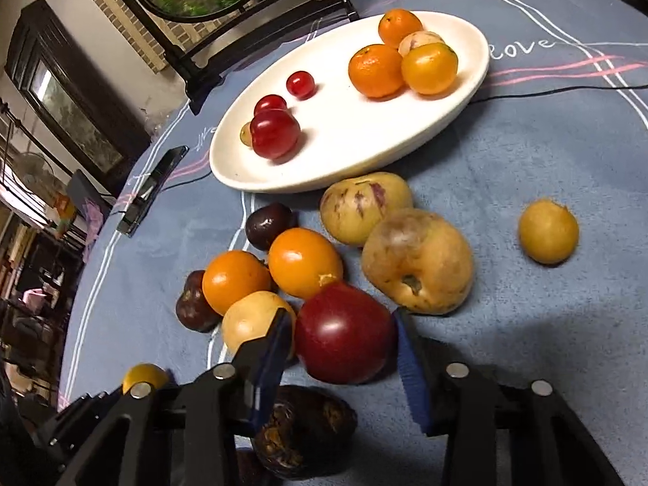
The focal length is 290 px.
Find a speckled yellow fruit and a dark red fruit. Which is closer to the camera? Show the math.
Speckled yellow fruit: at (367, 207), depth ≈ 12.4 cm
Dark red fruit: at (344, 333), depth ≈ 9.7 cm
Compare the depths: 9.7 < 12.4
Answer: dark red fruit
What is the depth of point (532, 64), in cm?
16.1
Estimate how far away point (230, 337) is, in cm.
12.5
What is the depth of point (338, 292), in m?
0.11
